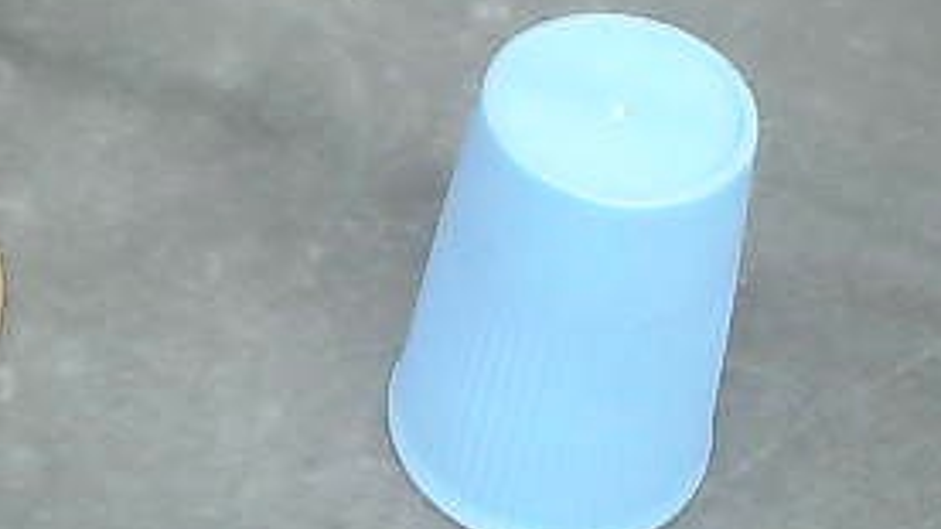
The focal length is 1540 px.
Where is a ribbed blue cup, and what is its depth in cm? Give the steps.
Pixel: (557, 377)
Edges: (430, 260), (730, 306)
Size in pixels = √((730 − 430)² + (306 − 260)²) = 304 px
Real size ≈ 6.7 cm
Depth = focal length × real size / size in pixels = 1540 × 6.7 / 304 = 33.9 cm
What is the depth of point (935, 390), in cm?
41.6
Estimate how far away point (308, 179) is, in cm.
44.2
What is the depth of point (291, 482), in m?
0.378
